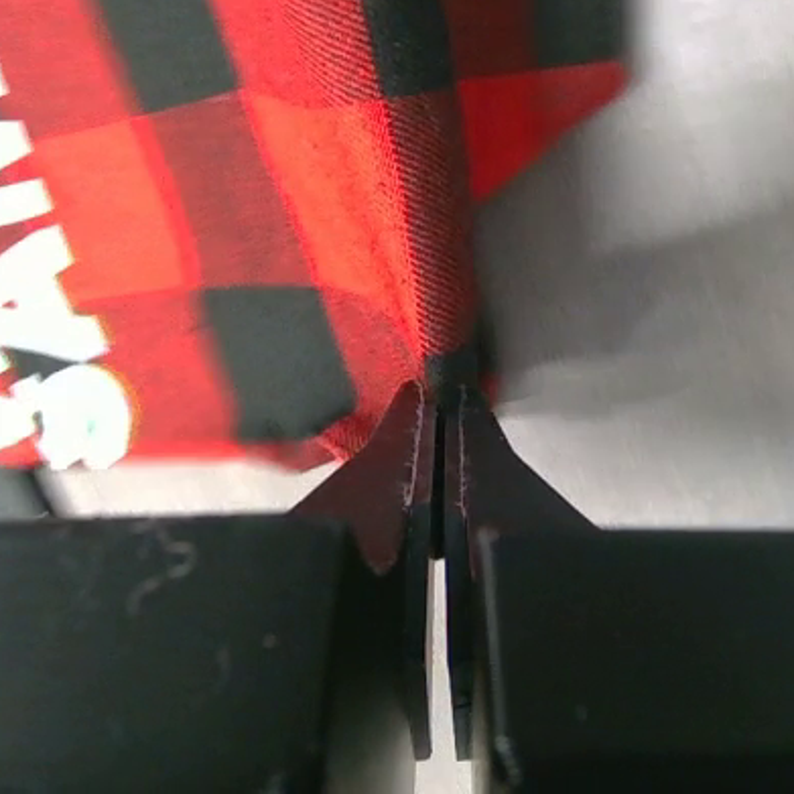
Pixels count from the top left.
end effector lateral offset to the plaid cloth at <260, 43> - 1.4 inches to the left.
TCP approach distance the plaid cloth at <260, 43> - 2.1 inches.
